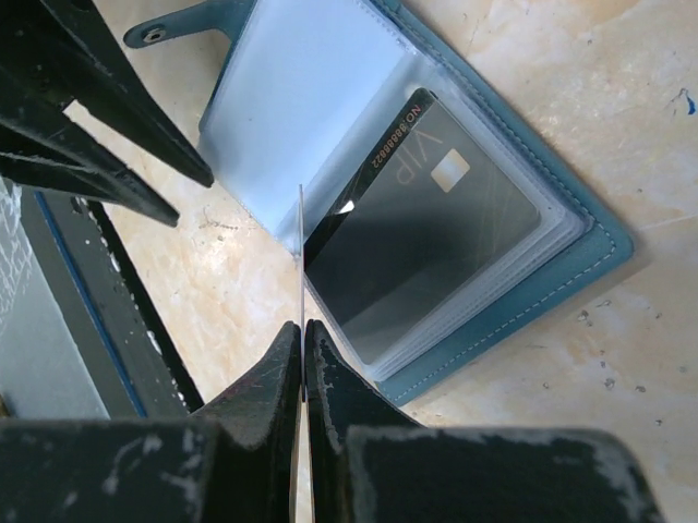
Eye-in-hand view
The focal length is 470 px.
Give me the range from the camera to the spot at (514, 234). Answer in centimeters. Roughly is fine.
14 cm

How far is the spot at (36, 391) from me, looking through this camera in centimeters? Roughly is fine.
48 cm

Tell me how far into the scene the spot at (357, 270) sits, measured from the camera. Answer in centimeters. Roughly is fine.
17 cm

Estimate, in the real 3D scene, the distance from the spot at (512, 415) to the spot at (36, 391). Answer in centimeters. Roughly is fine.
51 cm

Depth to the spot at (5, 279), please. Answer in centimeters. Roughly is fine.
47 cm

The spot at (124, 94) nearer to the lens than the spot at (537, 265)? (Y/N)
N

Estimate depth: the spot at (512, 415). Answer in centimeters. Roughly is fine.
16 cm

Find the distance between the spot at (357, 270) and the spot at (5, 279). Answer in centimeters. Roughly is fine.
46 cm

